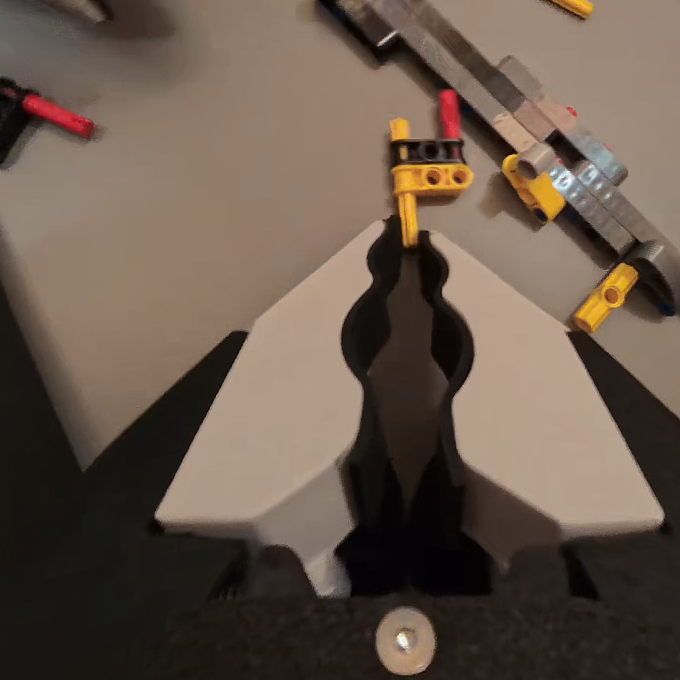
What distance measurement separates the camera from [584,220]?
0.479 feet

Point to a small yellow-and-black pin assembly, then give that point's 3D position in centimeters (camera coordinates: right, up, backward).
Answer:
(429, 169), at (2.7, 5.0, -14.2)

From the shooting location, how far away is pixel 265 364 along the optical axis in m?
0.092

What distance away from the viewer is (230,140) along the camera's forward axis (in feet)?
0.495

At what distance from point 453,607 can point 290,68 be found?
0.496 feet

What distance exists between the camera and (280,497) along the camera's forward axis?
7.1 centimetres

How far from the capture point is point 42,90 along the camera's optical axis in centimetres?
15.1

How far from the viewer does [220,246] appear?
0.148 m

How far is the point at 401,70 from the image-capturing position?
0.154 metres

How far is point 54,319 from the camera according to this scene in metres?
0.146

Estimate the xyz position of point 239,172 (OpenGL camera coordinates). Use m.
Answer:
(-0.028, 0.050, -0.150)

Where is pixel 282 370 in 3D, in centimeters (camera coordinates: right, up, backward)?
(-0.9, -0.5, -9.0)

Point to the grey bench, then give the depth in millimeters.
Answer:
(215, 271), 148 millimeters

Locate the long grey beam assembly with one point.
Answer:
[565, 152]

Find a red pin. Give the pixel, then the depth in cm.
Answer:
(16,119), 14.5 cm
